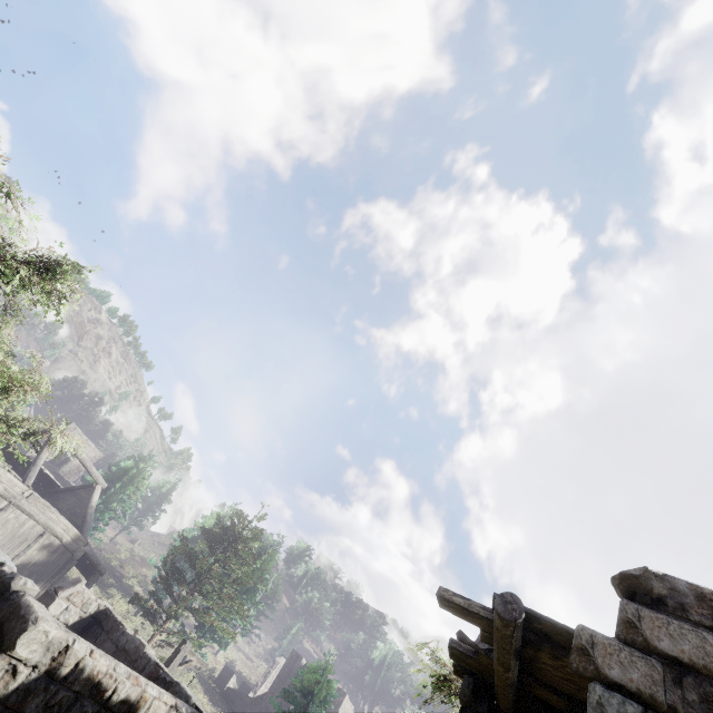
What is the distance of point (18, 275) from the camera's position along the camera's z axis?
466 centimetres

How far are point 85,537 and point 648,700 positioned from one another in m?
26.0

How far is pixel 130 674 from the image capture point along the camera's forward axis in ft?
20.3

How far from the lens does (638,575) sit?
11.6 feet

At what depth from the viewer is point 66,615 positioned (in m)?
10.0

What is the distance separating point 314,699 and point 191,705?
18.4 m

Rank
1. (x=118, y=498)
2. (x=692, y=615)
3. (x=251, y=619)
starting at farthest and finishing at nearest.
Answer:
(x=118, y=498)
(x=251, y=619)
(x=692, y=615)

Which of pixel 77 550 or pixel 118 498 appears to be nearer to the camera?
pixel 77 550

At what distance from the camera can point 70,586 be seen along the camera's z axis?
33.1ft

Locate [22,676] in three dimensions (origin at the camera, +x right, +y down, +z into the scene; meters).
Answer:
(-4.57, 4.39, 4.89)

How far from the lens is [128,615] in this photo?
3119 cm

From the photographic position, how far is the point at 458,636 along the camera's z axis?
6.64 m

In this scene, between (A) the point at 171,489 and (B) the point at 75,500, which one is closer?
(B) the point at 75,500

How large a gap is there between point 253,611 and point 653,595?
33.7 metres

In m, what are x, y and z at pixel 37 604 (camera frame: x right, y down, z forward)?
(-4.78, 3.71, 5.34)

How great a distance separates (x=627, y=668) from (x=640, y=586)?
0.77 m

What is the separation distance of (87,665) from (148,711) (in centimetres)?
190

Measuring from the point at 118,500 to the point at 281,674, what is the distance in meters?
20.8

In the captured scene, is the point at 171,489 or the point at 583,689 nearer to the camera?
the point at 583,689

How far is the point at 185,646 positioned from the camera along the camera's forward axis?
39.4ft

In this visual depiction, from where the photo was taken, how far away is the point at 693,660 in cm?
302

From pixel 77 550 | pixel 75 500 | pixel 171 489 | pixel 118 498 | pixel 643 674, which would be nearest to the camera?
pixel 643 674

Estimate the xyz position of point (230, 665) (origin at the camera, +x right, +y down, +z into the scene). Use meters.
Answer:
(-13.95, 34.12, 39.34)
